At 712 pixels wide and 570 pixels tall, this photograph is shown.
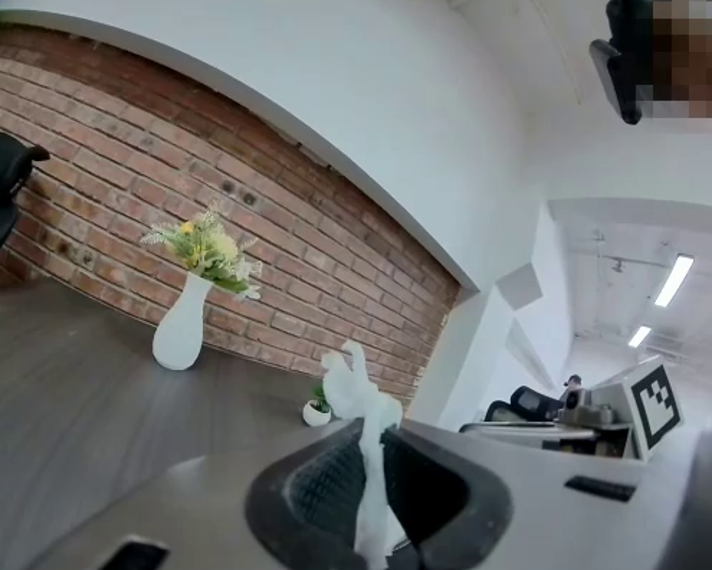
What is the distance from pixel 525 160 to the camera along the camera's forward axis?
1.25 m

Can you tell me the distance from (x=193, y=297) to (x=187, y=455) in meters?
0.30

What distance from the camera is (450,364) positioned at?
0.98 meters

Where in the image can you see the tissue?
[371, 501]

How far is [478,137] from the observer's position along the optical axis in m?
0.94

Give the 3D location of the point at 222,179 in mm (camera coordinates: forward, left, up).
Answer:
(560, 385, 314)

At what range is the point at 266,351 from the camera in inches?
26.00

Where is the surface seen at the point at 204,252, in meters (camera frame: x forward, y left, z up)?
(0.382, 0.293, 0.069)

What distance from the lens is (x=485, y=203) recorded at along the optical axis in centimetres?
99.4

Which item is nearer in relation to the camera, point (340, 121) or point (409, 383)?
point (340, 121)

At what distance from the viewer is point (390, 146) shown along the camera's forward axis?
67.9 centimetres

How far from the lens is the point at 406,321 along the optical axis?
969mm

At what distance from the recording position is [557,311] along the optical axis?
2.03 metres

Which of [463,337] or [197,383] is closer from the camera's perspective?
[197,383]

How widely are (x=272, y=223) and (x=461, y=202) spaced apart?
77.6cm

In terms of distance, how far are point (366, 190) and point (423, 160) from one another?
26.3 centimetres

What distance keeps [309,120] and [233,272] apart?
467mm

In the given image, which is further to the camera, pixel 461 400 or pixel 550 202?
pixel 550 202
